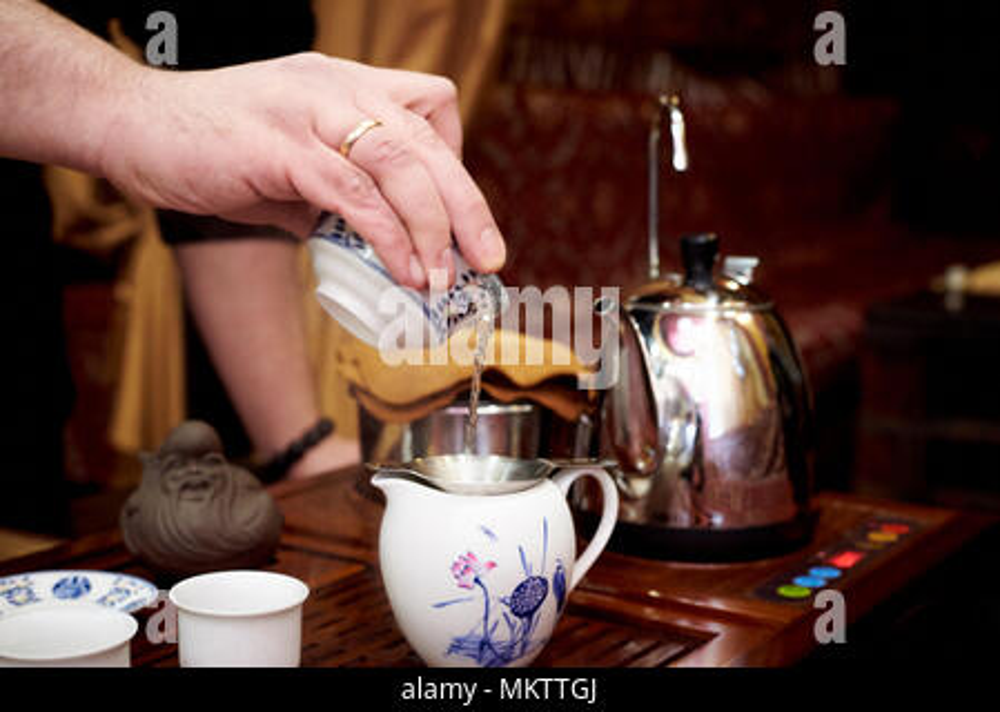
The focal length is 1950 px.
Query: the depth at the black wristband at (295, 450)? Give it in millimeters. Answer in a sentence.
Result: From where the picture was taken, the black wristband at (295, 450) is about 1341 millimeters away.
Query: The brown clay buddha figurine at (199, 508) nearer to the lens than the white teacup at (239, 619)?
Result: nope
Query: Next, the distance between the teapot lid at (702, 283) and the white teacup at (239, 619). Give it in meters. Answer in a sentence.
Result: The 3D distance between the teapot lid at (702, 283) and the white teacup at (239, 619) comes to 0.364 meters.
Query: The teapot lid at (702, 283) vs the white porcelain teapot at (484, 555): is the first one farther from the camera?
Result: yep
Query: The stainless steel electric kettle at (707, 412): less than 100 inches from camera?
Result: yep
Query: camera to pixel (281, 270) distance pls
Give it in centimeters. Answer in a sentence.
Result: Pixel (281, 270) appears at a camera distance of 151.5 centimeters.
